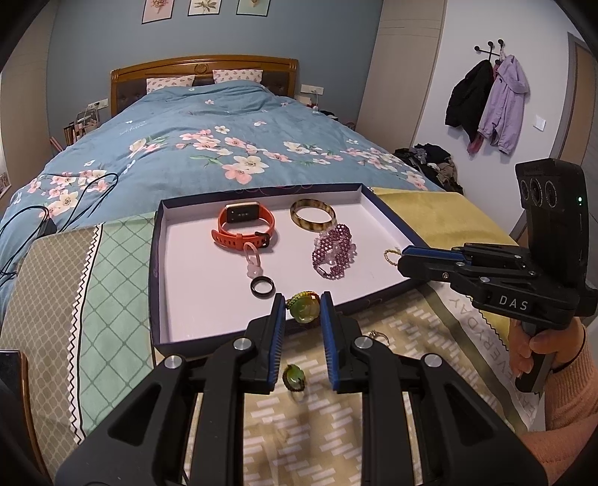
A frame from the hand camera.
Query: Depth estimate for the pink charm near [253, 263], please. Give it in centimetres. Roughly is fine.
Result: Somewhere near 22 cm.
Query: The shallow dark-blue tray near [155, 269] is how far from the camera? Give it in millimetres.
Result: The shallow dark-blue tray near [155, 269] sits about 174 mm away.
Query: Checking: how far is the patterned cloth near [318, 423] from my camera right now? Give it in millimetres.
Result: It's roughly 126 mm from the lens.
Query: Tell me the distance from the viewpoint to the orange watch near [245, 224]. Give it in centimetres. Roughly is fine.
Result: Maybe 28 cm.
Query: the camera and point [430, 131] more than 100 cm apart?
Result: Yes.
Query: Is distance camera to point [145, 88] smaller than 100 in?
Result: Yes.
